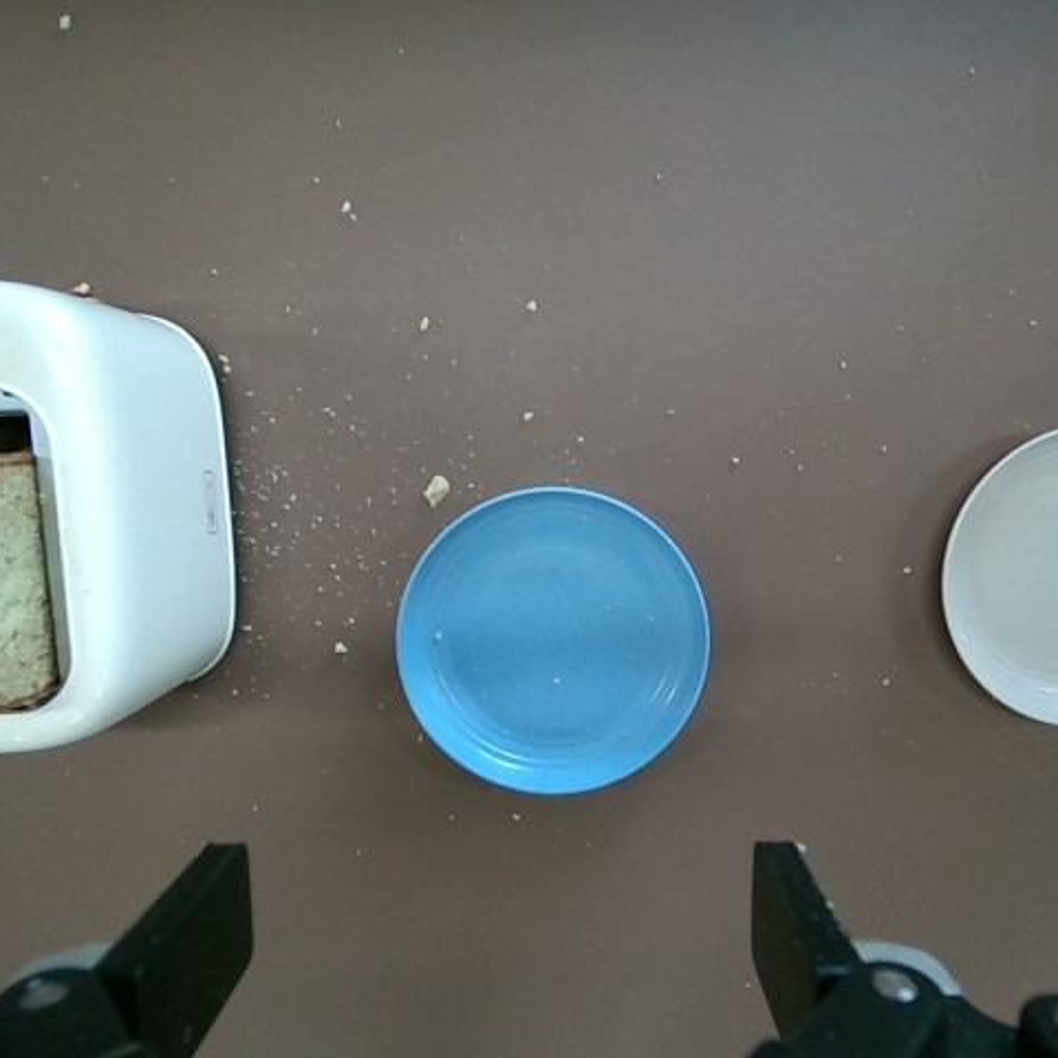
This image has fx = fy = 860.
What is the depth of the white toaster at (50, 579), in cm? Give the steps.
Actual size: about 21.3 cm
Endpoints: (18, 285), (68, 740)
Size in pixels = sqrt((68 - 18)^2 + (740 - 285)^2) = 458 px
Distance from the camera = focal length * actual size / size in pixels = 860 * 21.3 / 458 = 40.0 cm
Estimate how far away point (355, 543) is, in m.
0.555
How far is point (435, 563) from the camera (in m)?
0.540
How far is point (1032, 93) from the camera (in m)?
0.533
